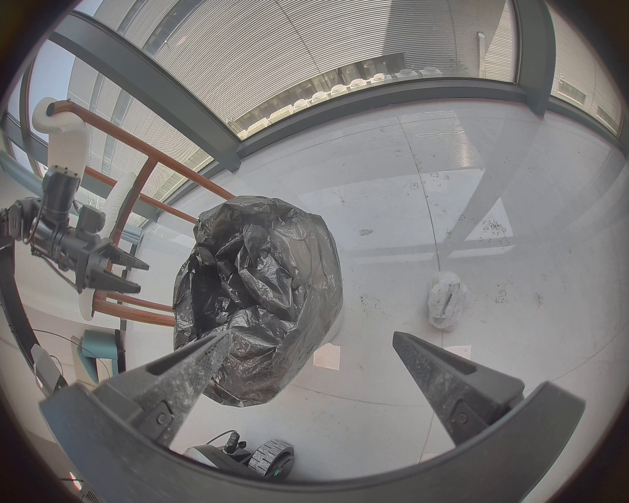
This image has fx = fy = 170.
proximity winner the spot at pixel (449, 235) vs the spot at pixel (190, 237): spot at pixel (449, 235)
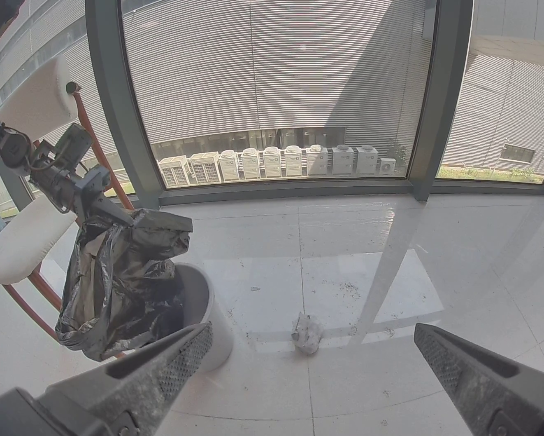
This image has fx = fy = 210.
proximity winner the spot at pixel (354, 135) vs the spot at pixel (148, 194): spot at pixel (354, 135)
